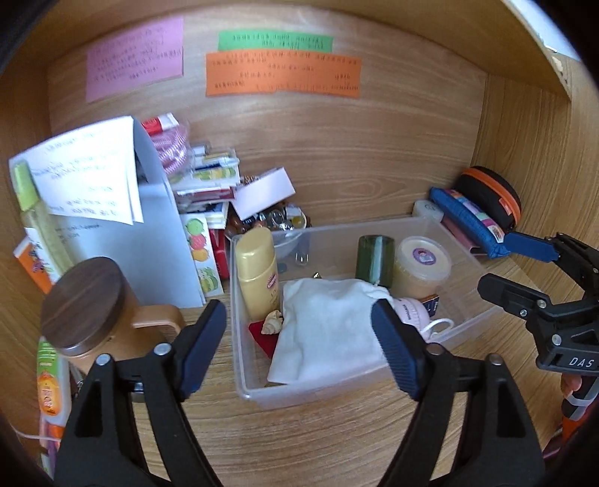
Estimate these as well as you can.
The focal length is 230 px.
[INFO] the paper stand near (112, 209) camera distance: 117mm
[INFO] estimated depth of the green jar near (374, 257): 221mm
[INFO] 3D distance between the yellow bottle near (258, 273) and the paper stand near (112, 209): 122mm
